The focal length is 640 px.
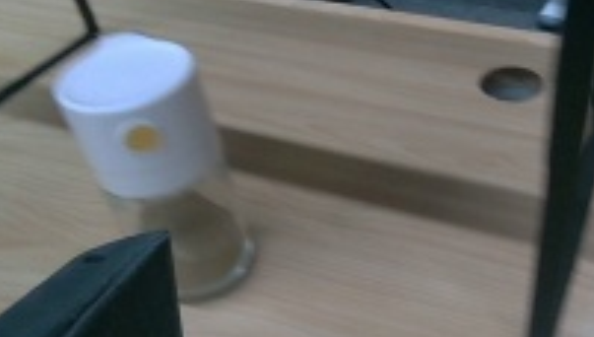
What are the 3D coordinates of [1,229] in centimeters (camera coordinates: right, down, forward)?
(-17.1, 3.7, 41.4)

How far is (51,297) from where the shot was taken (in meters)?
0.078

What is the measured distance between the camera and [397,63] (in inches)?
19.84

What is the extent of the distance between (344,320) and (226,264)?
0.222 ft

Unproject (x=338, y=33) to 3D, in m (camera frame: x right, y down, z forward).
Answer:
(0.037, -0.113, 0.552)

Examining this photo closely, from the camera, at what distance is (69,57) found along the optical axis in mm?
575

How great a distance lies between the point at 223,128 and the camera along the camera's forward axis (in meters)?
0.464

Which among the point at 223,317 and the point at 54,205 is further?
the point at 54,205

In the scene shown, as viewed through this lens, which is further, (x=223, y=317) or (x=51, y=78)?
(x=51, y=78)

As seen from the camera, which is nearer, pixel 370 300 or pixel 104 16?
pixel 370 300

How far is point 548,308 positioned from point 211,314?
0.169 m

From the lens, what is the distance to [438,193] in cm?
38.1

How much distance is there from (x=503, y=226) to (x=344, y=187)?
3.99 inches

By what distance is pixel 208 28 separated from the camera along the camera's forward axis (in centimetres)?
58.8

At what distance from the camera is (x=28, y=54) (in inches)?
23.07

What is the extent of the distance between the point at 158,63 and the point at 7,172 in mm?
215

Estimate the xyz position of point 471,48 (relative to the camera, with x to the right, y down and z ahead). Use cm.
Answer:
(14.1, -9.7, 50.9)

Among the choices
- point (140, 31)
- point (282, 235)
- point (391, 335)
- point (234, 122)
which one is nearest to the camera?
point (391, 335)

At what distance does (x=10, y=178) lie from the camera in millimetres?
453

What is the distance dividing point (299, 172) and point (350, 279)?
0.097 m

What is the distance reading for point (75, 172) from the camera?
1.478ft

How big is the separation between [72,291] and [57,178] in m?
0.389

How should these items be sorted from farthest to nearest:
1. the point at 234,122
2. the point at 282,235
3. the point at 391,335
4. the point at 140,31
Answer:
1. the point at 140,31
2. the point at 234,122
3. the point at 282,235
4. the point at 391,335
